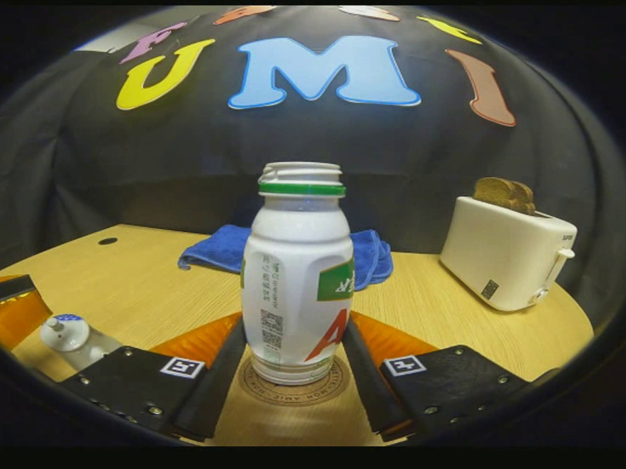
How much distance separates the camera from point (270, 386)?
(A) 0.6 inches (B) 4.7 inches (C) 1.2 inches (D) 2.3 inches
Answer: (B) 4.7 inches
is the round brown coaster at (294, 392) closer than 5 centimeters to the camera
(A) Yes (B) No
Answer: (B) No
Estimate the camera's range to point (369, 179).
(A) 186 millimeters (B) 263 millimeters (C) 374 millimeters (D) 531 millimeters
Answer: (C) 374 millimeters
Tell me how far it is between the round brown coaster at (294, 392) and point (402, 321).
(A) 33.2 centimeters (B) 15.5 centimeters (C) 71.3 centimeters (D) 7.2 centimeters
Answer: (B) 15.5 centimeters
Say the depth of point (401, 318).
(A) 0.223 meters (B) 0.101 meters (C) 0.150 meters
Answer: (A) 0.223 meters
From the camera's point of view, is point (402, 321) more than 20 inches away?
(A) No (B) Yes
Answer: (A) No
